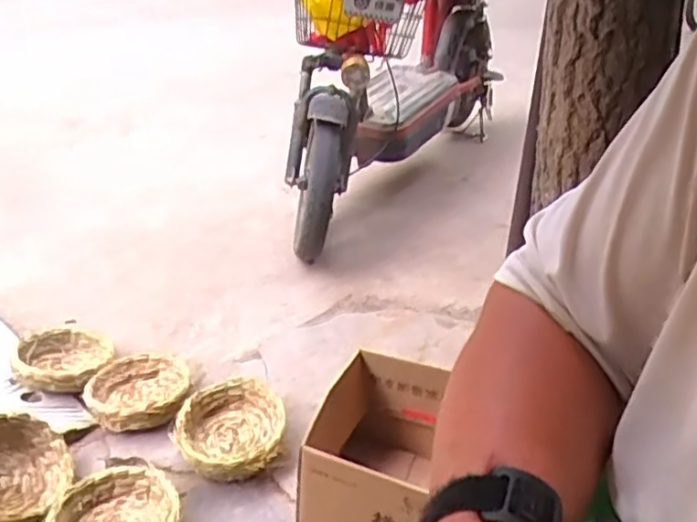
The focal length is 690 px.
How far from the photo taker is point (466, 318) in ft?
5.175

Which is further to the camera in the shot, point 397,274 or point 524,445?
point 397,274

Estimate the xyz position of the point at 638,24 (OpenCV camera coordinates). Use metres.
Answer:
(0.356, -0.291, 0.825)

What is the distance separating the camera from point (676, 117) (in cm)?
32.2

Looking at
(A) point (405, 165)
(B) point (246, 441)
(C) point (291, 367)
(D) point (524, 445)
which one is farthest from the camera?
(A) point (405, 165)

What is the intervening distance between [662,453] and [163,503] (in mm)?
864

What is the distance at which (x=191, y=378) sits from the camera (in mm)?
1321

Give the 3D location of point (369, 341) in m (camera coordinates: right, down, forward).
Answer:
(0.046, 0.171, 1.478)

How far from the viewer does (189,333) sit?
1518 mm

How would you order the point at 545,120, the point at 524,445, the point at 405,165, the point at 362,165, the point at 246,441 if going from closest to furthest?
the point at 524,445
the point at 545,120
the point at 246,441
the point at 362,165
the point at 405,165

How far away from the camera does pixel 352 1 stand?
1370 mm

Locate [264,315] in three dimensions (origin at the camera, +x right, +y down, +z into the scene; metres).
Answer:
(-0.189, 0.123, 1.572)

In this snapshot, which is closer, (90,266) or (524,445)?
(524,445)

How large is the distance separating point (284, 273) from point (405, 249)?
0.322m

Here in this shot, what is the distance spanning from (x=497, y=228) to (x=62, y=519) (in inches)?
55.89

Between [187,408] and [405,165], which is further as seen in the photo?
[405,165]

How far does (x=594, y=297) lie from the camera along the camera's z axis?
0.368 m

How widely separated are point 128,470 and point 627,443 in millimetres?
886

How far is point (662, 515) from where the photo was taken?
313 millimetres

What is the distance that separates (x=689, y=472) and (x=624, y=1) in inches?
26.82

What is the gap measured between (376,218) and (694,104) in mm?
1681

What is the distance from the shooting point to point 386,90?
6.566ft

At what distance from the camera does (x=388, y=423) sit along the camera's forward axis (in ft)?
3.774
